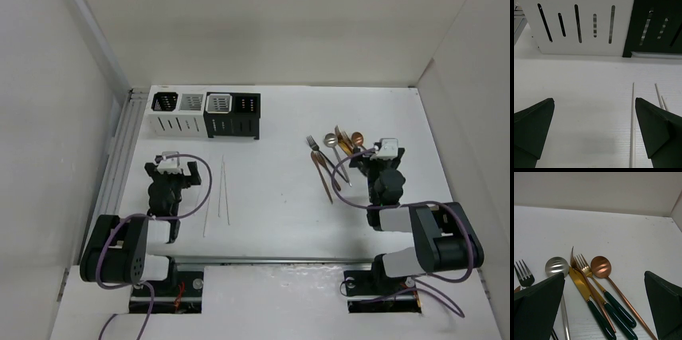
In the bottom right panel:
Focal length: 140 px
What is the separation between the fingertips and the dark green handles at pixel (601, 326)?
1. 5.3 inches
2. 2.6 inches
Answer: 1
